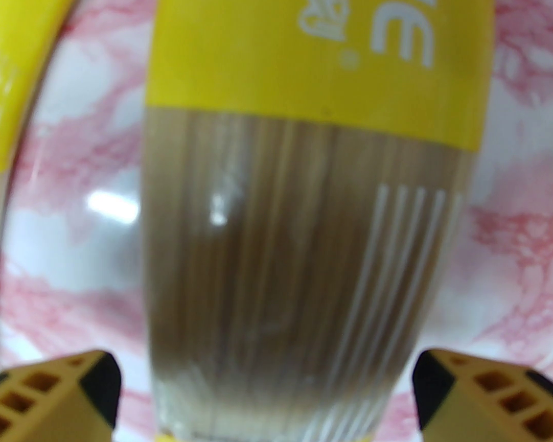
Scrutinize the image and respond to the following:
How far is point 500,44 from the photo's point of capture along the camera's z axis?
7.6 cm

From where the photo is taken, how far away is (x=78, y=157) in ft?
0.298

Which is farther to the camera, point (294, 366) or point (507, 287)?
point (507, 287)

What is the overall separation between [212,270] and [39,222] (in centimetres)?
7.8

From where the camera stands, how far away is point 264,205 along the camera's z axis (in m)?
0.063

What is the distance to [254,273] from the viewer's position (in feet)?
0.220

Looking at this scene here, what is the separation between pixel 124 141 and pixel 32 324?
9.8 cm

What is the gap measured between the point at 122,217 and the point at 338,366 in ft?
0.246

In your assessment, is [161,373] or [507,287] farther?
[507,287]

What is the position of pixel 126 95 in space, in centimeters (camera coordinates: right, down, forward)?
(-4.2, -3.5, 8.5)

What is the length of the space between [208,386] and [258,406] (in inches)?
0.57

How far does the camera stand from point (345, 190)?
6.4 centimetres

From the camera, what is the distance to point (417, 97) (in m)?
0.061

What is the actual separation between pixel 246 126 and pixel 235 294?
3.3 cm

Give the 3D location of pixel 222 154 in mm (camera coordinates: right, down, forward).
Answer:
(-10, -12, 60)

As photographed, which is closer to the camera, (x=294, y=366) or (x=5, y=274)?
(x=294, y=366)

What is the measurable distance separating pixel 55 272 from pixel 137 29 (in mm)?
89

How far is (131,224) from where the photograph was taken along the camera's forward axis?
0.098m

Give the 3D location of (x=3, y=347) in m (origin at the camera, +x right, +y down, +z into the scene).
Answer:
(-0.144, 0.069, 0.124)

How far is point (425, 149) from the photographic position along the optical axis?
65 mm

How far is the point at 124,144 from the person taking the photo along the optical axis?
90mm
